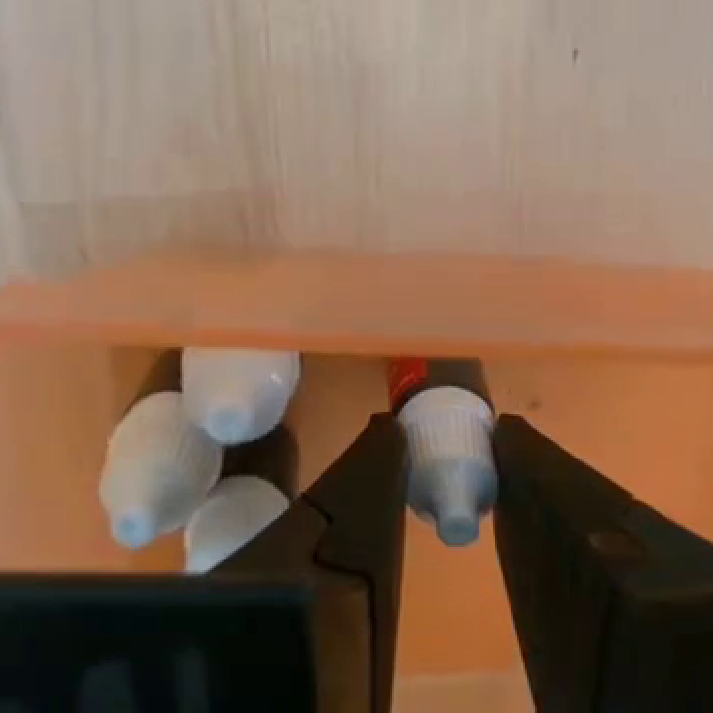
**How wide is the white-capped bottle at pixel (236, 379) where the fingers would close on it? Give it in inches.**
Around 0.6 inches, I'd say.

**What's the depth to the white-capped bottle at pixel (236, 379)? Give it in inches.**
Close to 3.5 inches.

